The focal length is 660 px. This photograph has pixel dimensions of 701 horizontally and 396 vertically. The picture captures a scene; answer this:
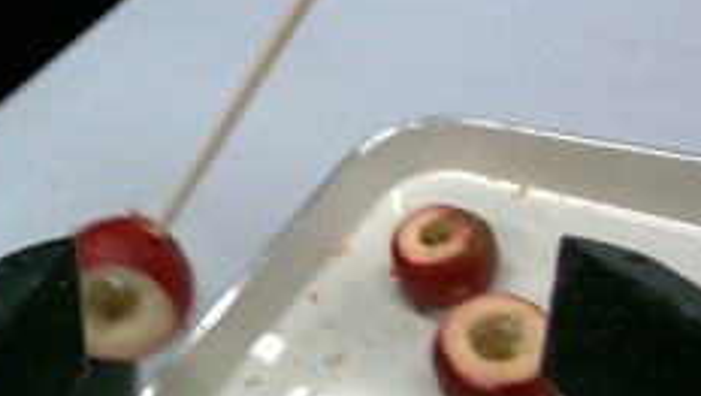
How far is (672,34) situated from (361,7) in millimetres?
149

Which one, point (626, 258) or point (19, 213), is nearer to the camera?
point (626, 258)

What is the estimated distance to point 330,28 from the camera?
1.110 feet

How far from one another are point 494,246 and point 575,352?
0.292 ft

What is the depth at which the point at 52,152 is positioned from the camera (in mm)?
362

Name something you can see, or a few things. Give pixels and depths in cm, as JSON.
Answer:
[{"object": "tray berry", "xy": [491, 358], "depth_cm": 15.2}]

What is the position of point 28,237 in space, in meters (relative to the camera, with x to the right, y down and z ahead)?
(-0.159, 0.019, 0.305)

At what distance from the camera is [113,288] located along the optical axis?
5.01 inches

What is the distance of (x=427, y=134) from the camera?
22.5 centimetres

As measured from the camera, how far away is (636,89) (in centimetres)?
22.9

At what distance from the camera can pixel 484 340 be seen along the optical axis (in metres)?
0.156

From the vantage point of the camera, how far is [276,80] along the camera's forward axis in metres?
0.322

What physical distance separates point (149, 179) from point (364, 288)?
0.470 ft

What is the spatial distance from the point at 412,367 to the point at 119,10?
41.7 centimetres

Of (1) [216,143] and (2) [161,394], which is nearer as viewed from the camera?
(2) [161,394]

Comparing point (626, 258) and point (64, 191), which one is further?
point (64, 191)

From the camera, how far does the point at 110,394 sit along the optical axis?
142 millimetres

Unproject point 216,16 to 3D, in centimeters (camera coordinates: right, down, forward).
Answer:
(-8.5, -11.3, 40.9)
